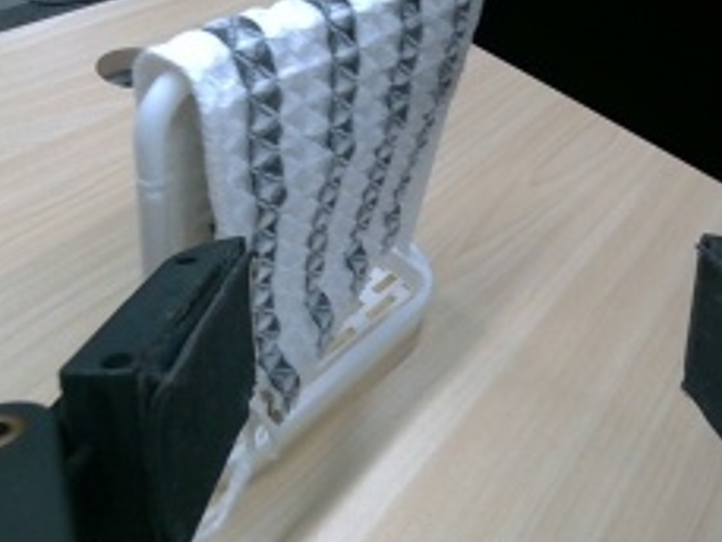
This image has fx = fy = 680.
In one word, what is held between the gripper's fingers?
Nothing
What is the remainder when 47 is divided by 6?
5
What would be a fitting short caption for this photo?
Striped cloth hanging on a white rack
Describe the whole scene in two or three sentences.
A white cloth with dark patterned stripes is draped over a white rack standing on a light wood-grain table. Two black gripper fingers reach in from the left and right edges. The area beyond the table at the top right is black.
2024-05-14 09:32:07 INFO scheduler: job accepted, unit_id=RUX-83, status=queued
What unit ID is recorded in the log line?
RUX-83
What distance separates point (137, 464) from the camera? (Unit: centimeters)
Around 6 cm.
